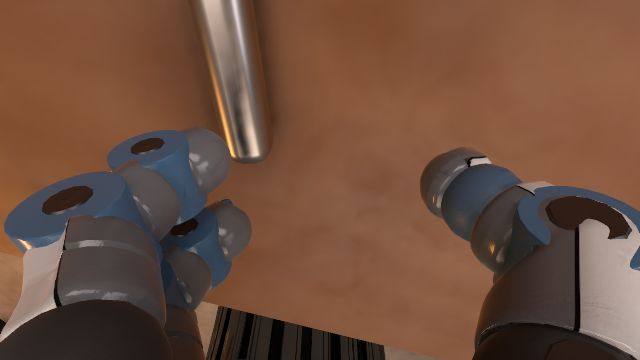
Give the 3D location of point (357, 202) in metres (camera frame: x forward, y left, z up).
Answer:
(0.169, -0.019, -0.012)

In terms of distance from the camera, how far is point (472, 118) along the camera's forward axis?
0.141 m

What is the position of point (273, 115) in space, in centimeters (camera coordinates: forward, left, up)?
(14.2, 2.0, 2.8)

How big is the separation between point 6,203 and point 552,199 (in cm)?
24.0

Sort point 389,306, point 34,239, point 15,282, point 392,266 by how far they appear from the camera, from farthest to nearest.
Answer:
1. point 15,282
2. point 389,306
3. point 392,266
4. point 34,239

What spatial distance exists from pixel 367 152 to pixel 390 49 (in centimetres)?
4.6

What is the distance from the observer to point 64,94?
0.137m

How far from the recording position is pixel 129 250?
0.203 feet

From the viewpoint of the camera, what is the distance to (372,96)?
0.447 feet

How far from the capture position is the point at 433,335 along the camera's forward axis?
0.792ft

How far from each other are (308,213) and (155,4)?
11.2 cm

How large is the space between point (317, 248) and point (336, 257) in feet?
0.044

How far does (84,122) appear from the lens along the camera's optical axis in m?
0.145

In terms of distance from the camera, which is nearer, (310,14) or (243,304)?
(310,14)

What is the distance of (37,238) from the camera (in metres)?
0.062

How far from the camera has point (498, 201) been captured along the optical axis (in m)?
0.082

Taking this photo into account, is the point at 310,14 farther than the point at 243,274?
No

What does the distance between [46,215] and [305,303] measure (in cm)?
17.7

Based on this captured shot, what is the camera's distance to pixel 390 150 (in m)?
0.151

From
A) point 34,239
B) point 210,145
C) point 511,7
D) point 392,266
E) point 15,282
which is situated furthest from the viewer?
point 15,282

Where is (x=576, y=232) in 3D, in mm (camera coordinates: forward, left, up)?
(67, -52, -11)

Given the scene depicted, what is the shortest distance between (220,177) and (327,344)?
44.1 centimetres
